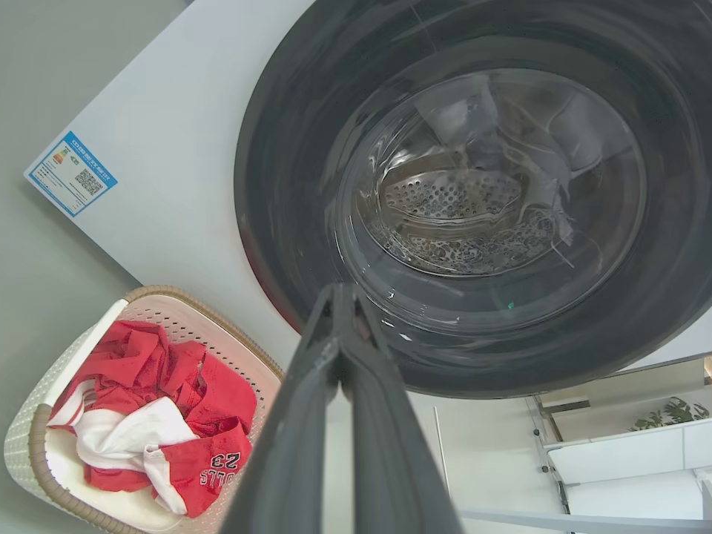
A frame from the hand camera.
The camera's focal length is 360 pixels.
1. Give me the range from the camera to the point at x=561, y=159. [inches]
13.3 in
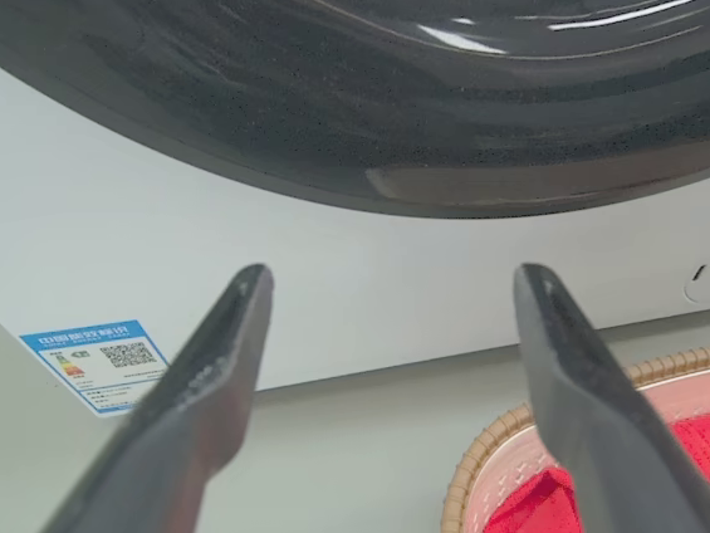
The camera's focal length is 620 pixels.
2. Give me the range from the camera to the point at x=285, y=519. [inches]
17.3 in
